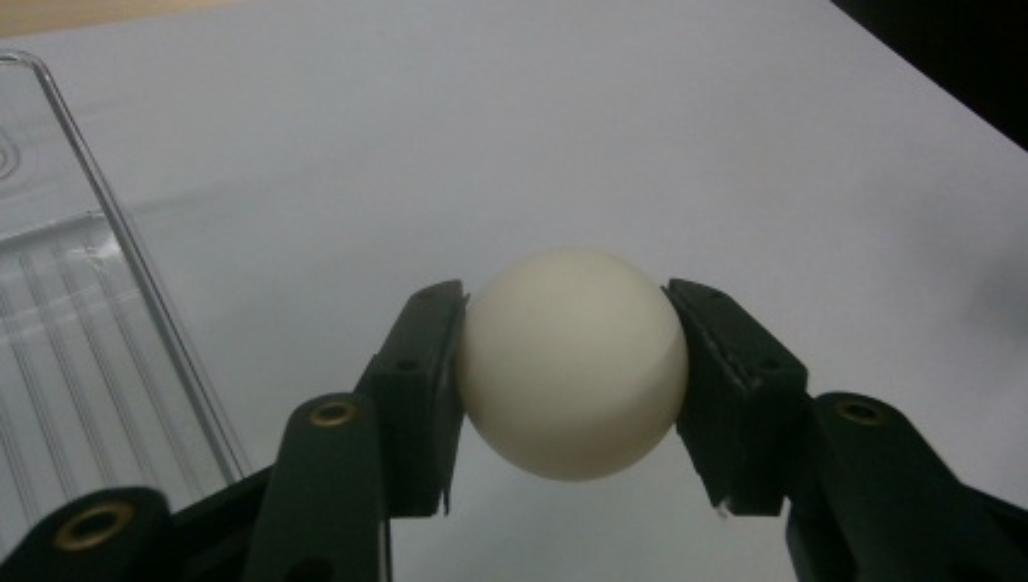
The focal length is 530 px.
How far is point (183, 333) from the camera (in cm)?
20.2
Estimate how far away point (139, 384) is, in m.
0.19
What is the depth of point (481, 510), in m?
0.20
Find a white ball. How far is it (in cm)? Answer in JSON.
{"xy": [541, 415], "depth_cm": 7.7}
